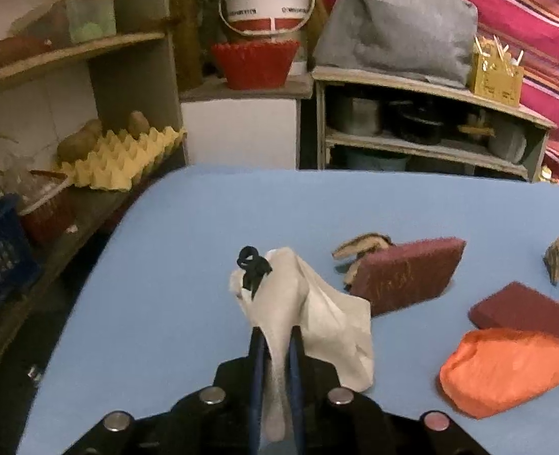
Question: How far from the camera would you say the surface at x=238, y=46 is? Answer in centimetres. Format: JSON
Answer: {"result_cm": 69.0}

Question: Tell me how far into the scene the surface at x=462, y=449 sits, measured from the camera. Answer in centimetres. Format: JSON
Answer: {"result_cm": 4.8}

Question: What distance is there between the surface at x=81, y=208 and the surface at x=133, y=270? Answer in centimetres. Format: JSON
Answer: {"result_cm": 36.7}

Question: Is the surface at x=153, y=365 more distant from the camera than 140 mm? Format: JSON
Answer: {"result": true}

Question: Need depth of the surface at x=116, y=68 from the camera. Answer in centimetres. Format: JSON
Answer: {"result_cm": 67.9}

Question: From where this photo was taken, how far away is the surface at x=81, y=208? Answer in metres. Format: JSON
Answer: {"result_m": 0.513}

